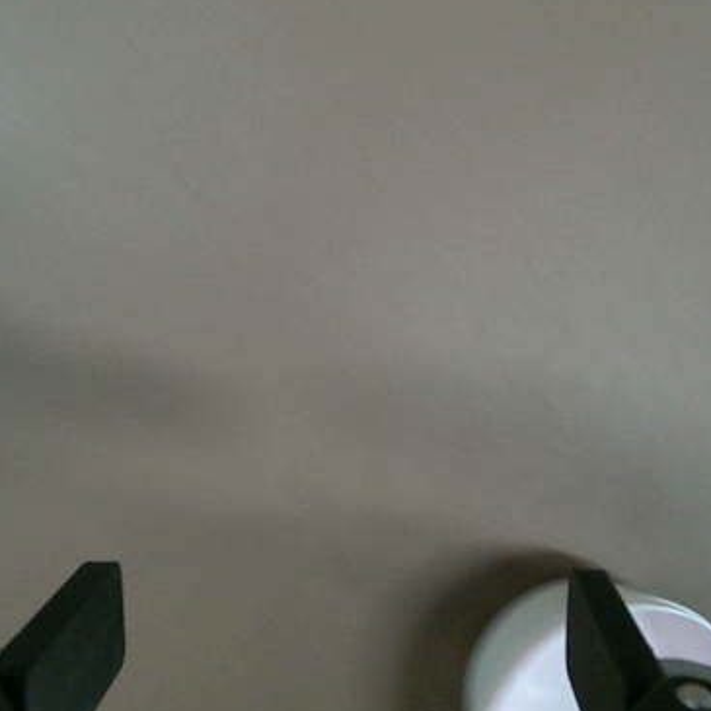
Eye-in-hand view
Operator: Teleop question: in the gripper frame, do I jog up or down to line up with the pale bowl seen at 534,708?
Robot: The gripper should go down.
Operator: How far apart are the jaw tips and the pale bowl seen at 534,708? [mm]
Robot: 166 mm, roughly.
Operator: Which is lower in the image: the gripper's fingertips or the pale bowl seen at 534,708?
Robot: The pale bowl seen at 534,708 is lower in the image.
